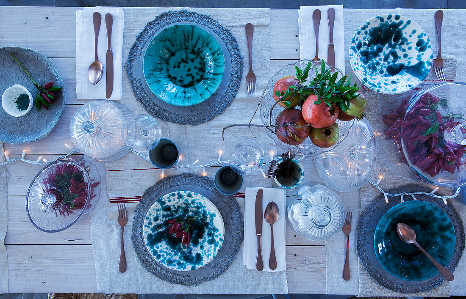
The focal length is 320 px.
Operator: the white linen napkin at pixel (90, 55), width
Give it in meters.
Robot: 0.136 meters
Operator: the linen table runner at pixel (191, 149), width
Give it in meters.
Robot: 0.482 meters
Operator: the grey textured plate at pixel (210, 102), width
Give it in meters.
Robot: 0.326 meters
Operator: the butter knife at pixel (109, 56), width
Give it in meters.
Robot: 0.016 meters
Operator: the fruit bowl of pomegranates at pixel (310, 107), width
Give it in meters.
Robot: 0.218 meters
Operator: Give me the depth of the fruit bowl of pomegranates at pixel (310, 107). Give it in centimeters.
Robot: 62.1 centimeters
